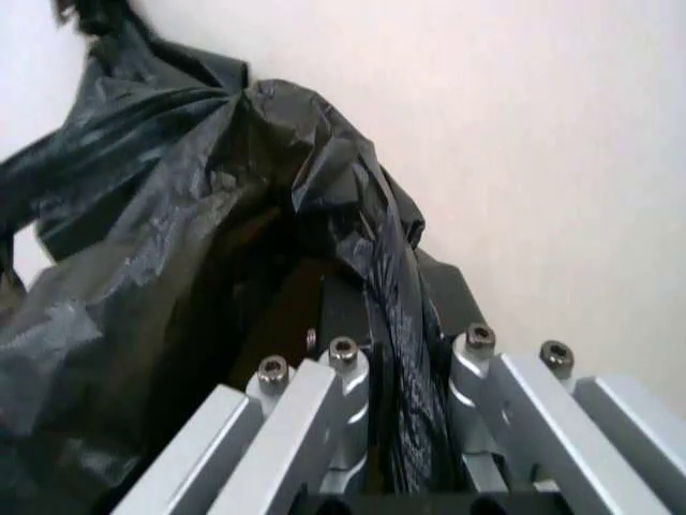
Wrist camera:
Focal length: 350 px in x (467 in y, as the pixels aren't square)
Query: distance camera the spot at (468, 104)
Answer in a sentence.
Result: I'd say 36.9 centimetres.
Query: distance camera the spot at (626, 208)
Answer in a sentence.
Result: I'd say 38.6 centimetres.
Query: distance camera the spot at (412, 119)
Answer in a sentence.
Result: I'd say 38.2 centimetres.
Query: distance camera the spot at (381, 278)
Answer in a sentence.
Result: I'd say 10.5 centimetres.
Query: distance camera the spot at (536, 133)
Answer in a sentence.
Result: I'd say 37.1 centimetres.
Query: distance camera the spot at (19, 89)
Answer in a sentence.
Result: I'd say 42.1 centimetres.
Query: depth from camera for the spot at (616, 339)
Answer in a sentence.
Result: It's 44.5 centimetres away.
